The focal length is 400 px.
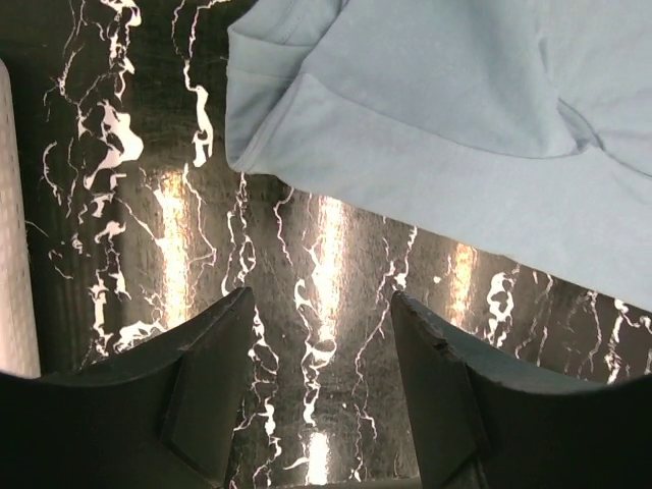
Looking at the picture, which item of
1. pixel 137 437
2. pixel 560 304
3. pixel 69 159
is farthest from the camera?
pixel 560 304

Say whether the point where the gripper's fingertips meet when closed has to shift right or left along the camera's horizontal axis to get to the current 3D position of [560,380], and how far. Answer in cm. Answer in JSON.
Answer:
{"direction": "right", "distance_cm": 4.4}

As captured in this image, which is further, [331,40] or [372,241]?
[372,241]

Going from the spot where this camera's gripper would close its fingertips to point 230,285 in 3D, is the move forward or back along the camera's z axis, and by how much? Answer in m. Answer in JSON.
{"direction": "forward", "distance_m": 0.148}

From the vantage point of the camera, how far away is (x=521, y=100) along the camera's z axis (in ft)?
0.962

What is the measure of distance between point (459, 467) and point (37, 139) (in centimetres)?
29.8

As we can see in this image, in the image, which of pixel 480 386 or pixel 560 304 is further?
pixel 560 304

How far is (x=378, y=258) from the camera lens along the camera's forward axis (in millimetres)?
312

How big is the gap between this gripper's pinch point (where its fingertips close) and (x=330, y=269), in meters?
0.158

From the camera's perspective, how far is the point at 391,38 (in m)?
0.270

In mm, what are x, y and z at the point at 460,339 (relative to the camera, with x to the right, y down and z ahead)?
(33, 22, 97)

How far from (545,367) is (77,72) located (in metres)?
0.438

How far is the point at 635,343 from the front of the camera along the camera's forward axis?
1.232 ft

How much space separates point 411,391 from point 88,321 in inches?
10.17

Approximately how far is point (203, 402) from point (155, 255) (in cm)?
21.5

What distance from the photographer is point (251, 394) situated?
0.323 meters

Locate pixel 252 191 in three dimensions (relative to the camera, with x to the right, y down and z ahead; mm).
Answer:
(-54, -41, 283)

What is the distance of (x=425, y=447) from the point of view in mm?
105

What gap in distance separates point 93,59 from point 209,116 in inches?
3.02

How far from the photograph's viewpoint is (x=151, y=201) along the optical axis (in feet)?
0.897

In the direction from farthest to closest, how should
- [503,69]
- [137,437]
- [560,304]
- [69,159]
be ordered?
[560,304] > [503,69] > [69,159] > [137,437]

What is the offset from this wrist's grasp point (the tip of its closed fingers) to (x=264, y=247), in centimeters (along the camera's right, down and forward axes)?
(-4.5, -2.0, 14.5)

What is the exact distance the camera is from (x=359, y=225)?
30.2 cm

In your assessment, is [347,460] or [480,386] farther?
[347,460]

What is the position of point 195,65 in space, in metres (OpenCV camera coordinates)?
(-0.087, -0.119, 0.258)

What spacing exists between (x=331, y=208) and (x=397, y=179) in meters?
0.053

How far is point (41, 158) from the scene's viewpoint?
256 millimetres
